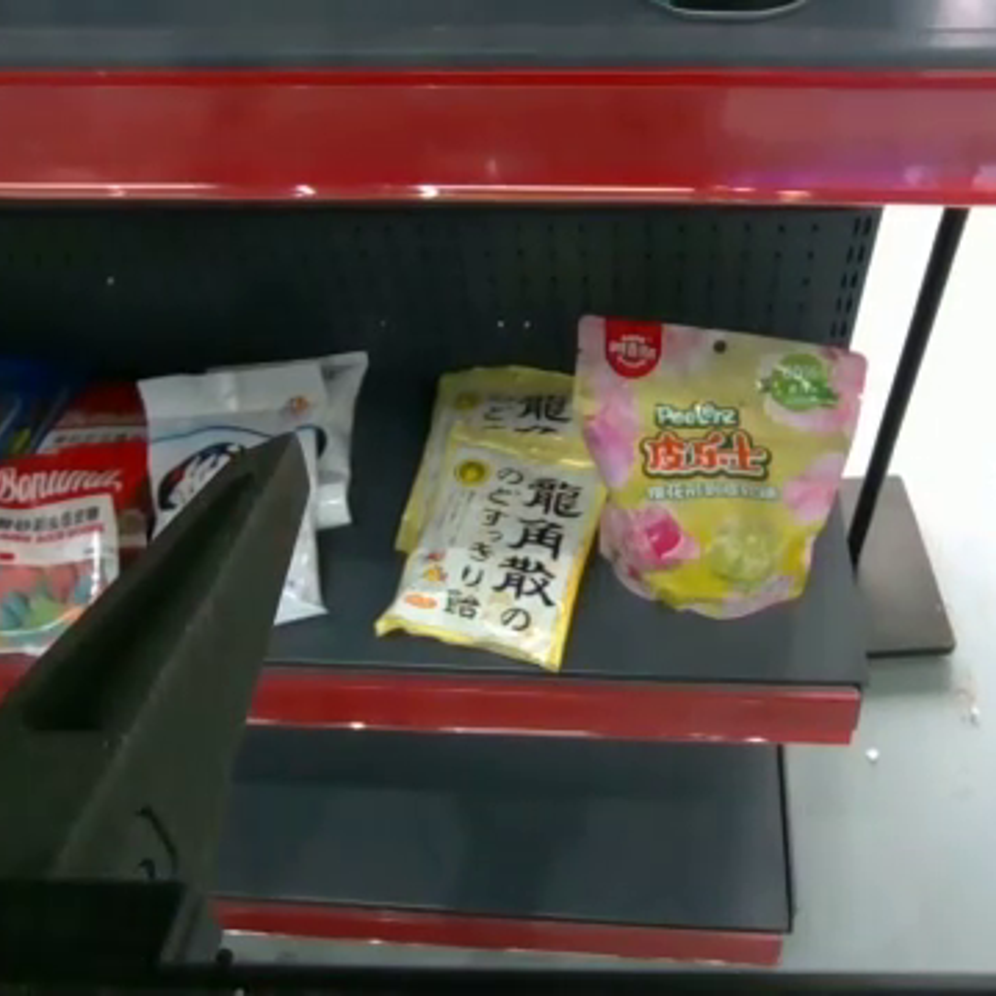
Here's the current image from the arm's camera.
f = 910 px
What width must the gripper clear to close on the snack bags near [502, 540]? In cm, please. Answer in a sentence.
The width across the snack bags near [502, 540] works out to 12 cm.
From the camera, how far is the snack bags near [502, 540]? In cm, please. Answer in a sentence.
The camera depth at the snack bags near [502, 540] is 66 cm.
